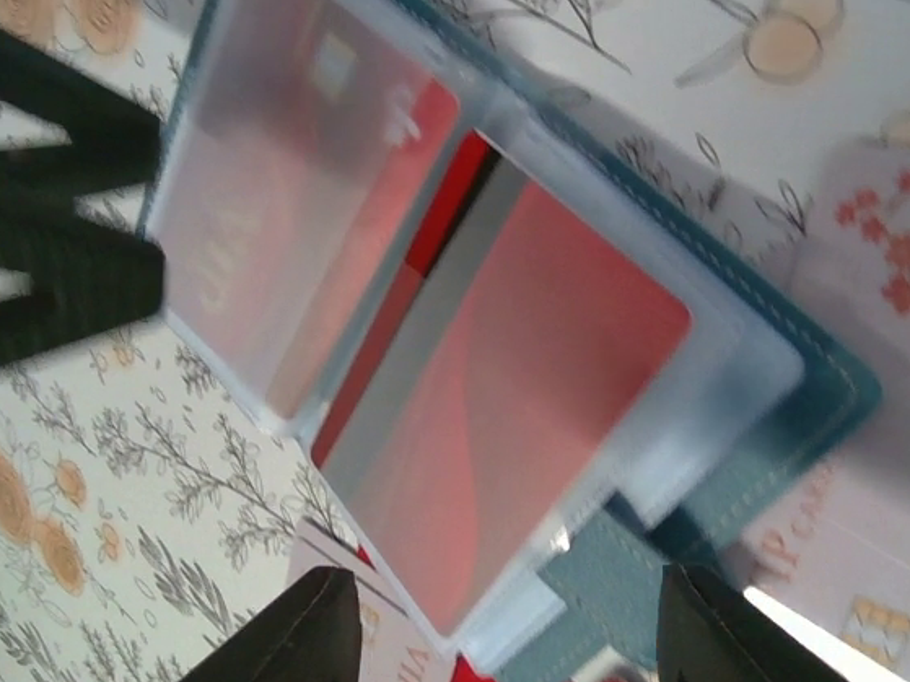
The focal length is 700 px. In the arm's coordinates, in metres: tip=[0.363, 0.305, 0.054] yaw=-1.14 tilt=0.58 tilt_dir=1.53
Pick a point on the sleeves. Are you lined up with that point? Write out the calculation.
Sleeves: pixel (461, 332)
Spot straight below the gripper: (610, 518)
Error right in the picture: about -0.029 m
Error up in the picture: about 0.031 m
Picture right, in the arm's axes = (cos(yaw), sin(yaw)) = (cos(-1.14), sin(-1.14)) = (0.418, -0.909)
Picture up, in the arm's axes = (-sin(yaw), cos(yaw)) = (0.909, 0.418)
Move = error right * picture right + error up * picture up = -0.029 * (0.418, -0.909) + 0.031 * (0.909, 0.418) = (0.016, 0.039) m
New position = tip + move = (0.363, 0.305) + (0.016, 0.039) = (0.379, 0.344) m
Length of the move = sqrt(0.016^2 + 0.039^2) = 0.042 m
Lined up (within 0.02 m)? 0.042 >= 0.02, so no
